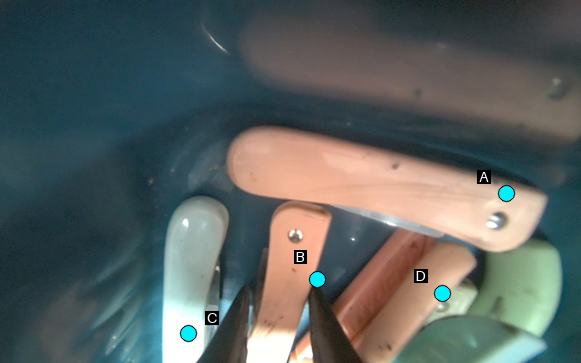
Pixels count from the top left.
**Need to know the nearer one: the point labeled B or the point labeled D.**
That's the point labeled D.

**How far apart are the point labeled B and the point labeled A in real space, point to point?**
Approximately 70mm.

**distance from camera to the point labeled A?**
Depth: 60mm.

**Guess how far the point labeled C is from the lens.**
Around 96mm.

